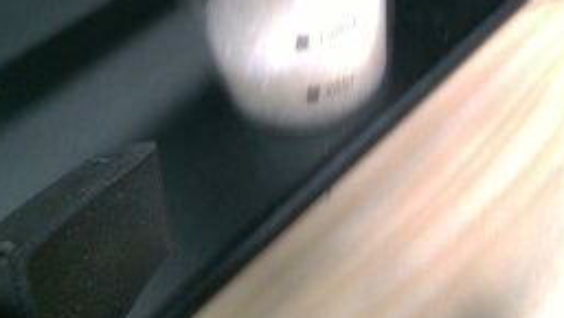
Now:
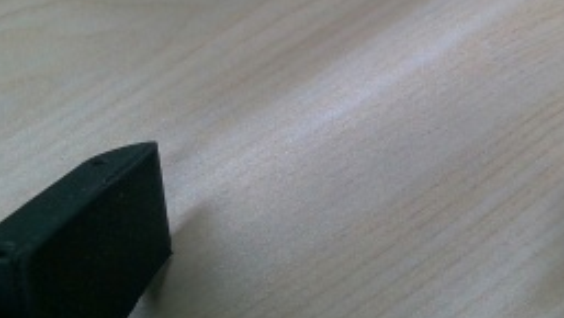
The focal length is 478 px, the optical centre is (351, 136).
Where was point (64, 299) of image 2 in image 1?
on the gripper
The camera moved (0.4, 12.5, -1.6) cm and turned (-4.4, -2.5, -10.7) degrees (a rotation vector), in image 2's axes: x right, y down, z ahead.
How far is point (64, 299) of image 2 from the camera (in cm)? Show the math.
In image 1: it moves with the camera, so can't triangulate
Depth ≈ 6.6 cm
